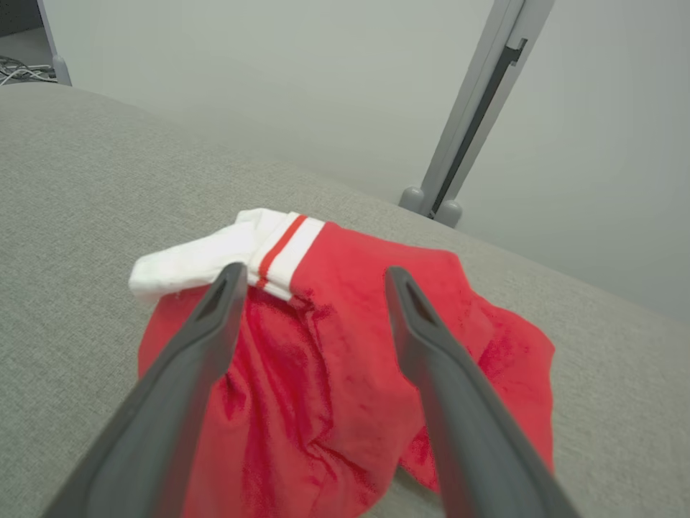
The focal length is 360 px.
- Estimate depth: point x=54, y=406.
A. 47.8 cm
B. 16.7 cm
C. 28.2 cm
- B. 16.7 cm
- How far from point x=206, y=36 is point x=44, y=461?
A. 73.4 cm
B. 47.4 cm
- A. 73.4 cm
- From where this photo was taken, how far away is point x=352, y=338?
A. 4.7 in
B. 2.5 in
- A. 4.7 in
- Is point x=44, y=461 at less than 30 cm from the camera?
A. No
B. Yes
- B. Yes
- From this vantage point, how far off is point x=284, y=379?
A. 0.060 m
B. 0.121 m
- B. 0.121 m
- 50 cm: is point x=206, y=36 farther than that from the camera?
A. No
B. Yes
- B. Yes
